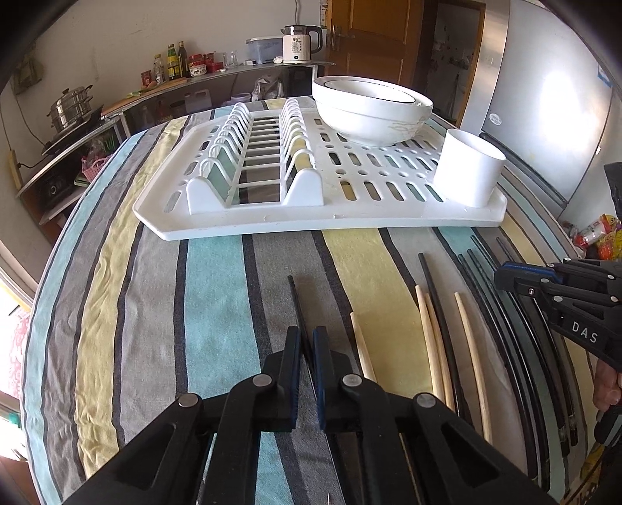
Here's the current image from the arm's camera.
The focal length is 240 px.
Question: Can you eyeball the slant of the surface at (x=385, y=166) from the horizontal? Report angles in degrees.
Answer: Approximately 2°.

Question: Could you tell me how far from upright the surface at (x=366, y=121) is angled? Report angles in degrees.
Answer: Approximately 22°.

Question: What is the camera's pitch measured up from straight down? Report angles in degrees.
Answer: Approximately 40°.

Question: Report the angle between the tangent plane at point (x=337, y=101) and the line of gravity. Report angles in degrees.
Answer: Approximately 10°.

